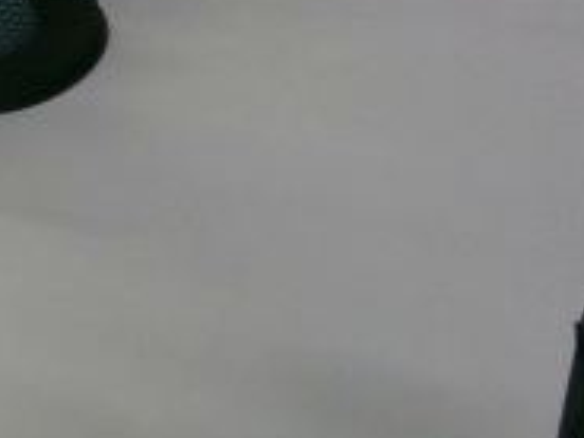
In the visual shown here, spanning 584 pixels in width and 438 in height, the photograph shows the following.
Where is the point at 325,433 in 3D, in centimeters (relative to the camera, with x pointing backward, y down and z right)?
(-17.3, 5.4, 0.8)

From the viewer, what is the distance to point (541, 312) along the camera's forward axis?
19.9 cm

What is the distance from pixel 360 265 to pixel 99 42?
0.467ft

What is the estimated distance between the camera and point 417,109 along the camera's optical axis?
25.2 cm

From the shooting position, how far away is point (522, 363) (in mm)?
189

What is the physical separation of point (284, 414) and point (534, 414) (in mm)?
61

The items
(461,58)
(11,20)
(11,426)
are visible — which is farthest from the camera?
(461,58)

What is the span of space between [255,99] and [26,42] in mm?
85

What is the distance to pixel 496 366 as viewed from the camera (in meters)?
0.19

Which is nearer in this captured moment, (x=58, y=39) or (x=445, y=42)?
(x=58, y=39)

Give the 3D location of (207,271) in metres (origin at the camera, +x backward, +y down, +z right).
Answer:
(-0.205, 0.016, -0.025)

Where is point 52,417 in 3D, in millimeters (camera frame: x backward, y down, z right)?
(-172, 53, -63)

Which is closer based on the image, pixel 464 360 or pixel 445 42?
pixel 464 360

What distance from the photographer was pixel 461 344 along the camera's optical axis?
192 millimetres

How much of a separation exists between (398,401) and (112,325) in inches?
3.16

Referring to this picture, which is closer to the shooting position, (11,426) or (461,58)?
(11,426)

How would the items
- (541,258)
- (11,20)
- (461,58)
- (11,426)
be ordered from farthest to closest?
(461,58)
(11,20)
(541,258)
(11,426)

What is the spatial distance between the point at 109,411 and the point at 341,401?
0.06 metres

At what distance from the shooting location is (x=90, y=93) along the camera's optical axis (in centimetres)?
25.9

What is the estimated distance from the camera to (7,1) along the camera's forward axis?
0.743ft

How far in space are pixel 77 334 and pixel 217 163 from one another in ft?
0.25

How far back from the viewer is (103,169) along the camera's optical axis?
0.762ft

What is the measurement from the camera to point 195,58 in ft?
0.89
